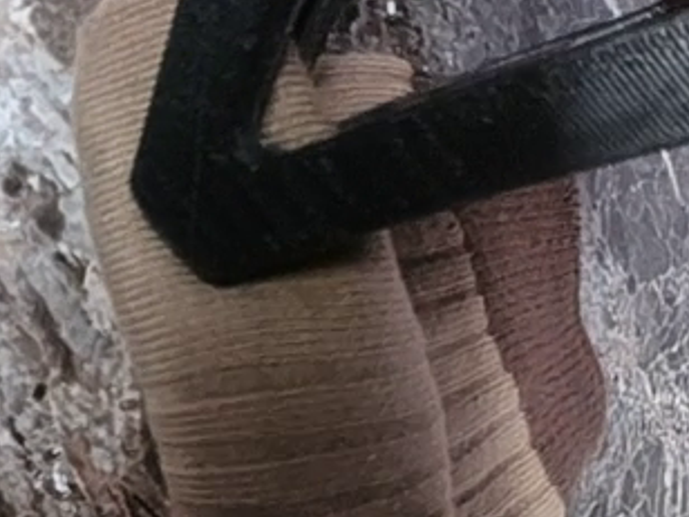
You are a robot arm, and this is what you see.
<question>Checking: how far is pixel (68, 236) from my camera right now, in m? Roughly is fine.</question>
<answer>0.10</answer>
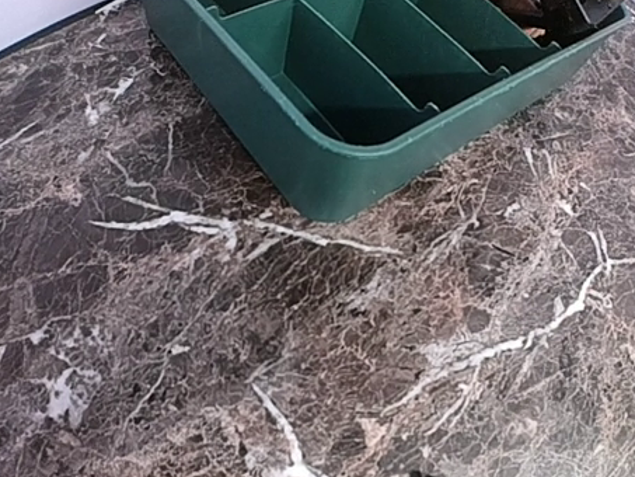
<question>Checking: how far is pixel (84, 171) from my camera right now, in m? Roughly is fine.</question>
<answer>0.26</answer>
